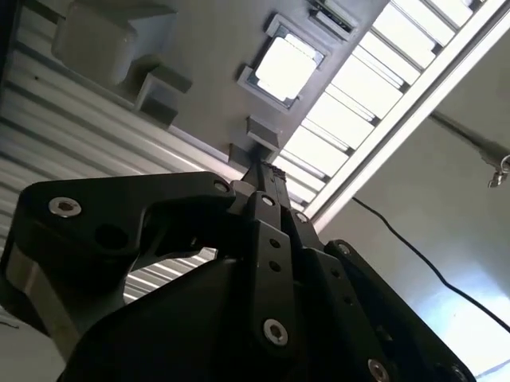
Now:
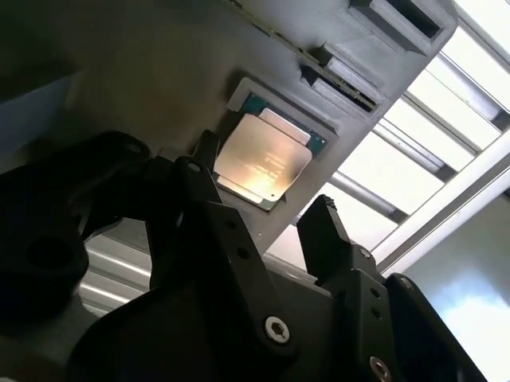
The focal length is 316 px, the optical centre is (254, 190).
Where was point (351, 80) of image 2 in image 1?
[338, 12]
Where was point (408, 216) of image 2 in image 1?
[380, 120]
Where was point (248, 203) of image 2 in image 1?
[275, 101]
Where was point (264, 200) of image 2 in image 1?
[286, 98]
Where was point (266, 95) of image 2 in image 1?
[289, 26]
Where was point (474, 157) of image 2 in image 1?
[420, 74]
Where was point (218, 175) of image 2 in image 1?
[258, 79]
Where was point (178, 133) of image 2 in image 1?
[234, 53]
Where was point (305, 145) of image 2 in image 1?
[312, 58]
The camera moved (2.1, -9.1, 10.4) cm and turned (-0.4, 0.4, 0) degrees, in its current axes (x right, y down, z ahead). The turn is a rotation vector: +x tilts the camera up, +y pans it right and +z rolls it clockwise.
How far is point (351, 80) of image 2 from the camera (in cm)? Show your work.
Match in image 1: (338, 12)
Lens distortion: small
Without the rotation = (338, 12) rotated by (0.4, -0.4, 0) degrees = (336, 9)
Shift in y = 9 - 80 = -71 px
Pixels from centre = 9 - 190 = -181 px
Depth = (focal length * move down - pixels from centre * move ahead) / shift = (316 * (-9.1) - (-181) * 10.4) / (-71) = (-2875.6 - (-1882.4)) / (-71) = -993.2 / (-71) = 14.0 cm
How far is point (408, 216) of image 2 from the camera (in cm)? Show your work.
Match in image 1: (380, 120)
Lens distortion: small
Without the rotation = (380, 120) rotated by (0.4, -0.4, 0) degrees = (378, 118)
Shift in y = 118 - 216 = -98 px
Pixels from centre = 118 - 190 = -72 px
Depth = (focal length * move down - pixels from centre * move ahead) / shift = (316 * (-9.1) - (-72) * 10.4) / (-98) = (-2875.6 - (-748.8)) / (-98) = -2126.8 / (-98) = 21.7 cm
